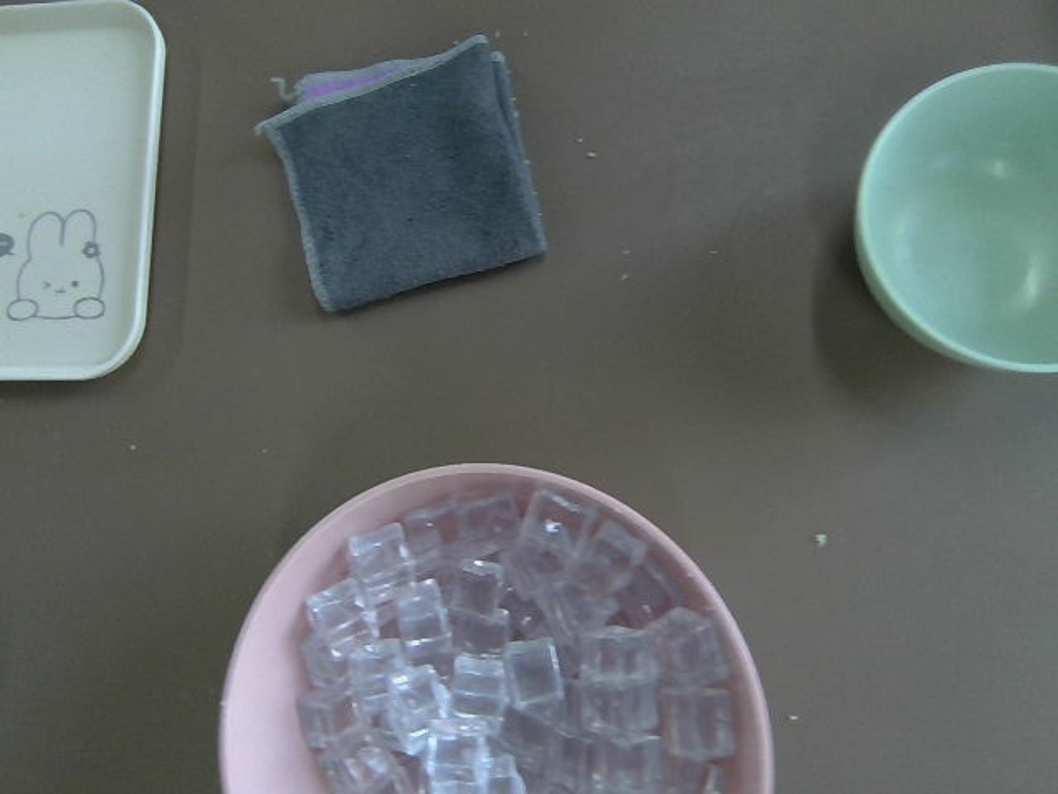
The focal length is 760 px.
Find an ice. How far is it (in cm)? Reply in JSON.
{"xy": [531, 660], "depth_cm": 31.1}
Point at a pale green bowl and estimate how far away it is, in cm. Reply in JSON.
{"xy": [956, 202], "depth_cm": 36.4}
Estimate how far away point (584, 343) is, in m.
0.389
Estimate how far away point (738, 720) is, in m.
0.274
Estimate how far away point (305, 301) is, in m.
0.411
